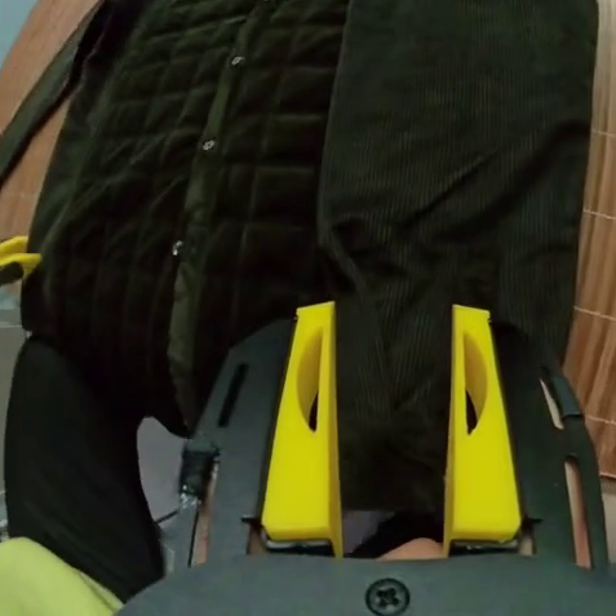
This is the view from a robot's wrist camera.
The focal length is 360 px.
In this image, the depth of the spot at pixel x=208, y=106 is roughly 30.1 cm.
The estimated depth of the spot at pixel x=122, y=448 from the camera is 43.8 cm.
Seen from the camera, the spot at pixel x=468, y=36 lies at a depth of 20.1 cm.
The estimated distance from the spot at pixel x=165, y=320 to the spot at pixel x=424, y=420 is 21.7 cm.
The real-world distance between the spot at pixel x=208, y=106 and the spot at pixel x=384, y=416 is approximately 30.0 cm.
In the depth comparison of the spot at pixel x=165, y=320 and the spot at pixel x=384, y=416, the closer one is the spot at pixel x=384, y=416.
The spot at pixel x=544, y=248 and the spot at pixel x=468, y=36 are 17.0 cm apart.
